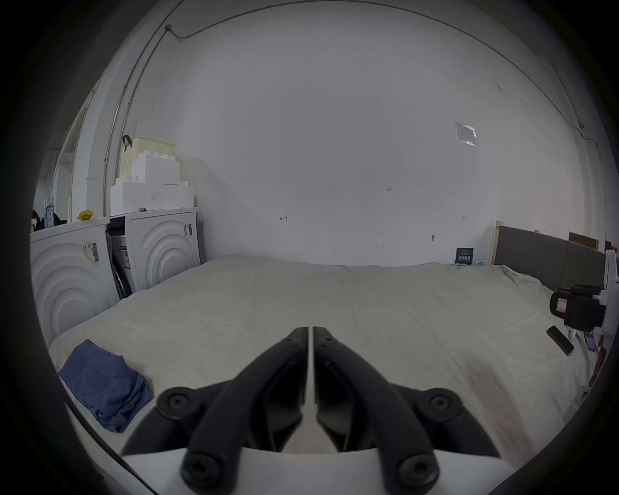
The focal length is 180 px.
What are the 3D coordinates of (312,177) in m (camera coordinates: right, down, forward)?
(0.017, -0.430, 1.066)

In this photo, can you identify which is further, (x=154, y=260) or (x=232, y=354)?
(x=154, y=260)

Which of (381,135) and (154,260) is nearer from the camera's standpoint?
(154,260)

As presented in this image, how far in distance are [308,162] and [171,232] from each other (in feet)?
3.007

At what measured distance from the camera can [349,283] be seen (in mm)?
775

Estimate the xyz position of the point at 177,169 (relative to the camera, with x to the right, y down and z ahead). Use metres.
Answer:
(-0.846, -0.502, 0.902)

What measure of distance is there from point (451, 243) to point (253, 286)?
4.163 ft

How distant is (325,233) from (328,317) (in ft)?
2.240

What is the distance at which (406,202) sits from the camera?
1024 millimetres

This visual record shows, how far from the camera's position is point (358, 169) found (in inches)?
40.19

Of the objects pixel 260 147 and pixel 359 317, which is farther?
pixel 260 147

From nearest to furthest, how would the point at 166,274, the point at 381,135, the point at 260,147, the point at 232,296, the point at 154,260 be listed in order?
1. the point at 232,296
2. the point at 154,260
3. the point at 166,274
4. the point at 381,135
5. the point at 260,147

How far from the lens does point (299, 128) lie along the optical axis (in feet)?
3.293

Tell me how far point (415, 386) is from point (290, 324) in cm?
34.8

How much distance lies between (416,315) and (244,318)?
52.6cm

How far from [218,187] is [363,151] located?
0.991 meters

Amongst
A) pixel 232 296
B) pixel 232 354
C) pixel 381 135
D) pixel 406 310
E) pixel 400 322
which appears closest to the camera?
pixel 232 354

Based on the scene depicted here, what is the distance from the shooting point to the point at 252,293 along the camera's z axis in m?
0.646

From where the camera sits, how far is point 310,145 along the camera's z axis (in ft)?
3.351

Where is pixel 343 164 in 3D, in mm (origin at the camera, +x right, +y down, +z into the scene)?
(206, -505, 1026)

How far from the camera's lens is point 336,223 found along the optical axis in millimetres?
1104

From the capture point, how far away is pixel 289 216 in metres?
1.131

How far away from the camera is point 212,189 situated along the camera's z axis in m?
1.154
